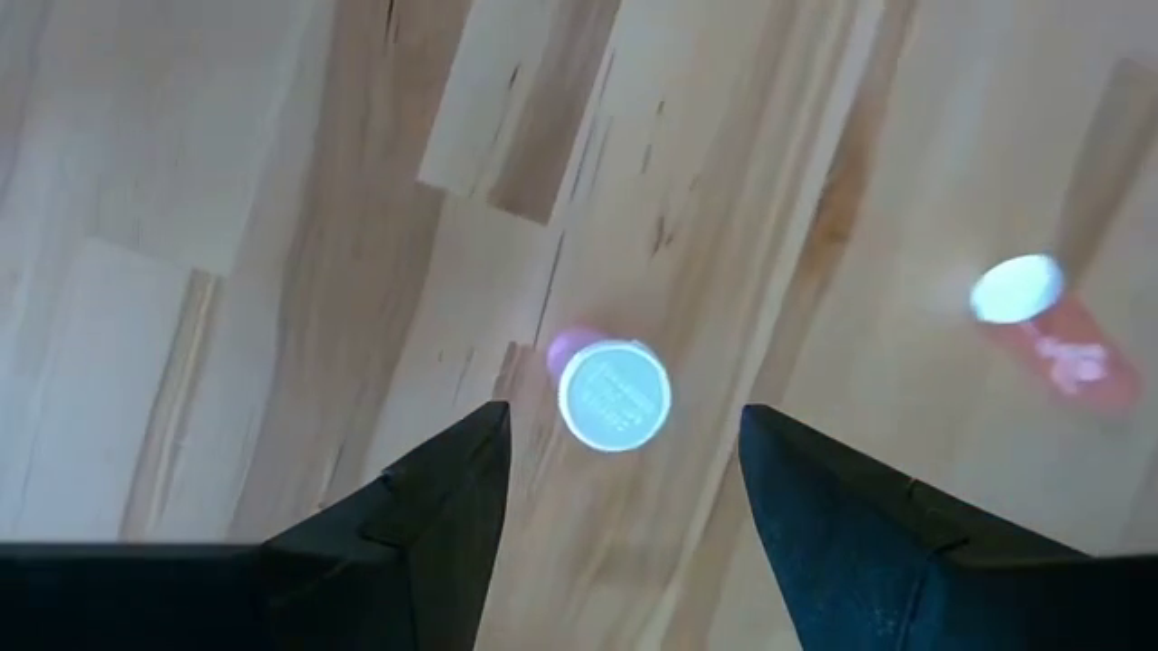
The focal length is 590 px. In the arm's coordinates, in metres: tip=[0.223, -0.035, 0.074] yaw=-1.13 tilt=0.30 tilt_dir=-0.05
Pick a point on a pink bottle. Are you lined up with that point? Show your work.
Pink bottle: pixel (612, 393)
Where the gripper would land: (608, 401)
Error right in the image ≈ 0.001 m
Error up in the image ≈ 0.002 m
Image right, in the arm's axes = (cos(yaw), sin(yaw)) = (cos(-1.13), sin(-1.13)) = (0.427, -0.904)
Image up, in the arm's axes = (-sin(yaw), cos(yaw)) = (0.904, 0.427)
Move = error right · image right + error up · image up = 0.001 · (0.427, -0.904) + 0.002 · (0.904, 0.427) = (0.002, 0.000) m
New position = tip + move = (0.223, -0.035) + (0.002, 0.000) = (0.225, -0.035) m
Length of the move = √(0.002² + 0.000²) = 0.002 m
Lined up (within 0.02 m)? 0.002 < 0.02, so yes
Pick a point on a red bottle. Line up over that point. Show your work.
Red bottle: pixel (1053, 326)
Where the gripper would land: (608, 401)
Error right in the image ≈ 0.195 m
Error up in the image ≈ 0.010 m
Image right, in the arm's axes = (cos(yaw), sin(yaw)) = (cos(-1.13), sin(-1.13)) = (0.427, -0.904)
Image up, in the arm's axes = (-sin(yaw), cos(yaw)) = (0.904, 0.427)
Move = error right · image right + error up · image up = 0.195 · (0.427, -0.904) + 0.010 · (0.904, 0.427) = (0.092, -0.172) m
New position = tip + move = (0.223, -0.035) + (0.092, -0.172) = (0.315, -0.207) m
Length of the move = √(0.092² + (-0.172)²) = 0.195 m
Lined up before moving (within 0.02 m)? 0.195 ≥ 0.02, so no
